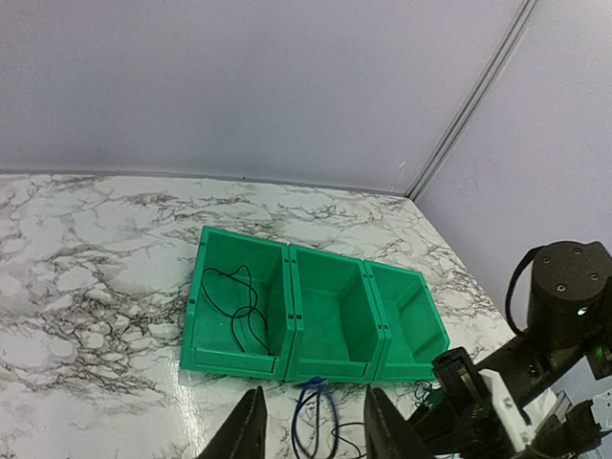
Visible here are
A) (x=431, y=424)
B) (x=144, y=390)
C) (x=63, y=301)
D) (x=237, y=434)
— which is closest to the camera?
(x=237, y=434)

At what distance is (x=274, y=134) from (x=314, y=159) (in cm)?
12.6

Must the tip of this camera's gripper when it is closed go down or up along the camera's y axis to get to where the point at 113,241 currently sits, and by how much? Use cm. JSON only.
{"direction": "up", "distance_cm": 4.5}

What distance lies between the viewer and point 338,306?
0.50 meters

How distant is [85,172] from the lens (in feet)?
1.62

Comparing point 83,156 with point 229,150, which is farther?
point 229,150

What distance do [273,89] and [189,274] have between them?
0.38m

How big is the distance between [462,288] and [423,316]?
0.27 m

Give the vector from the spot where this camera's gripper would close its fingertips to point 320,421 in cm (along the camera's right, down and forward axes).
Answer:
(1.0, 17.5, 26.0)

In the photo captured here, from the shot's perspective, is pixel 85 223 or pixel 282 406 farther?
pixel 85 223

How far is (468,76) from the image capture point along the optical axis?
0.72 m

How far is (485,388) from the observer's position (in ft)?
0.63

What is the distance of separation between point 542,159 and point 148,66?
0.86m

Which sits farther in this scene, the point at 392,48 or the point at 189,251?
the point at 392,48

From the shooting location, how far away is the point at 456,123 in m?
0.82

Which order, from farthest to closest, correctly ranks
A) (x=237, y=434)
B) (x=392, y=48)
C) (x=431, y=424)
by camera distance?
(x=392, y=48), (x=431, y=424), (x=237, y=434)

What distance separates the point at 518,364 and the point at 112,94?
65.6cm

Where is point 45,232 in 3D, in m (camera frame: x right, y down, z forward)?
(-0.401, -0.005, 0.372)

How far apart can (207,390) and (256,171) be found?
19.22 inches

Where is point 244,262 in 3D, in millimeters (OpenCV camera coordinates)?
(-96, 38, 450)

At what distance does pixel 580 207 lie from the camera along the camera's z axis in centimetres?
55.8

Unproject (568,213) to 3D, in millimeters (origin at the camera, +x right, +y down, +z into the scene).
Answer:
(596, -52, 586)

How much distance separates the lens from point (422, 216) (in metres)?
0.88

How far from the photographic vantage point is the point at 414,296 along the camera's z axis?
51.7 cm

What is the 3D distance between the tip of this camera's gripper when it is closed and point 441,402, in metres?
0.16

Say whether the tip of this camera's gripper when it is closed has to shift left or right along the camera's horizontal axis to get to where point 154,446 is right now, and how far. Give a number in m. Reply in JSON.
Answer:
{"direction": "left", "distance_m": 0.164}

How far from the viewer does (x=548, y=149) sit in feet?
2.04
